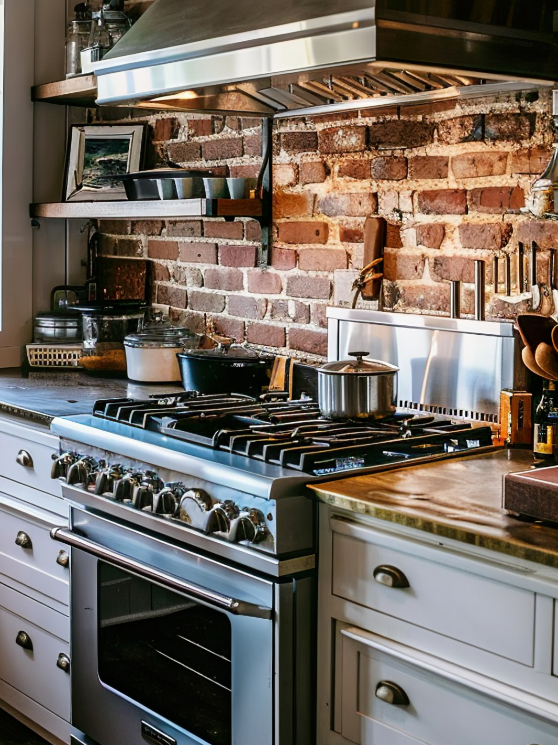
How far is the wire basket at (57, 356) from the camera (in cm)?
393.8
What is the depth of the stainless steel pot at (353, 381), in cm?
259.2
